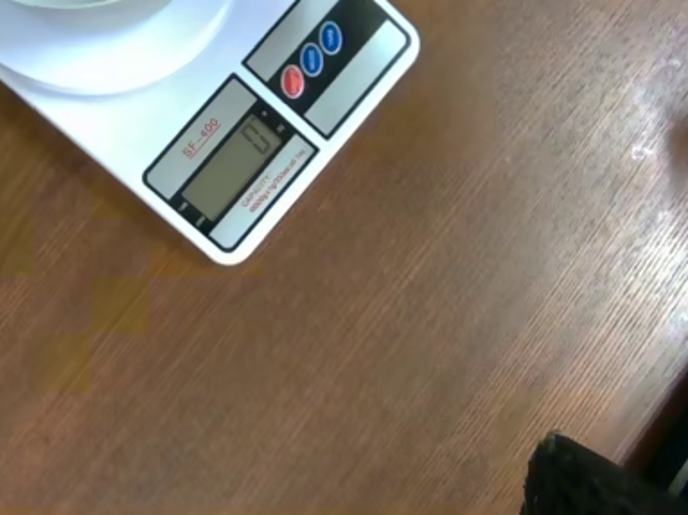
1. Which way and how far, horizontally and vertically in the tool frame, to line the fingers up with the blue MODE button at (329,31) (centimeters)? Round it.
3 right, 5 up
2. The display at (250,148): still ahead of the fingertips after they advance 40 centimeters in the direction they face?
Nope.
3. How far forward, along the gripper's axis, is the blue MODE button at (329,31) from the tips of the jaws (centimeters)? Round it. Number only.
23
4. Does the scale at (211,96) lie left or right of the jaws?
left
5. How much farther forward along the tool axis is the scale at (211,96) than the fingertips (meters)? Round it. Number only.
0.21
